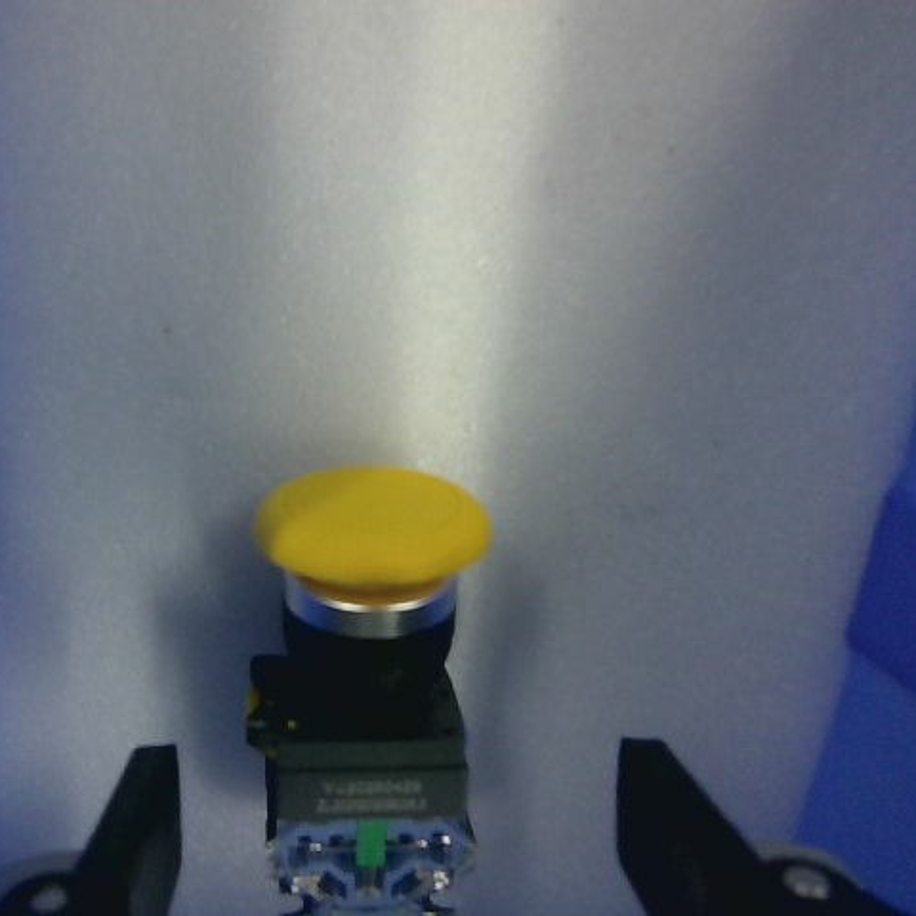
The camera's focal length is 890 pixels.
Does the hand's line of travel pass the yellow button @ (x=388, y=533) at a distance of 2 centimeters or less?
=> no
